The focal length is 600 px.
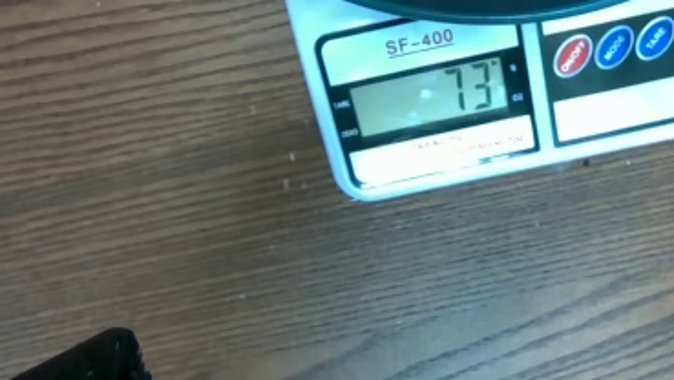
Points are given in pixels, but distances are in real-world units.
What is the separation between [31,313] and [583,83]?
0.770ft

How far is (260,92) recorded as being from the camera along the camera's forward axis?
0.227m

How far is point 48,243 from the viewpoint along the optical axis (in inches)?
10.06

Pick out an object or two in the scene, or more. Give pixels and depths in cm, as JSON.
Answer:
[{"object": "scale", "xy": [654, 81], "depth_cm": 19.0}]

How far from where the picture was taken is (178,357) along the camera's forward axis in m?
0.263

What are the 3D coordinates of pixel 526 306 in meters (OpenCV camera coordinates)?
(0.078, 0.048, 0.237)

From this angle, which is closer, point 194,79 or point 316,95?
point 316,95

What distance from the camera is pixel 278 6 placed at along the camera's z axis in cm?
21.7

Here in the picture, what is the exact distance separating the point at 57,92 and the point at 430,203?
0.145 meters

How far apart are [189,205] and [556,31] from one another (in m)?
0.152

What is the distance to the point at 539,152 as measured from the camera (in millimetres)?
204

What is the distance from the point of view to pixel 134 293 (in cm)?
25.7

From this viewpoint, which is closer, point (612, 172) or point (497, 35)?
point (497, 35)

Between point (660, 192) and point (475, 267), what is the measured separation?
79 mm

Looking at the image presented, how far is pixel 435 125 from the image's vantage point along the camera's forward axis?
0.672ft

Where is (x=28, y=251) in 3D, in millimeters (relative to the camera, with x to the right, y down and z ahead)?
(-119, 23, 257)

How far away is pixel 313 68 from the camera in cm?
20.2
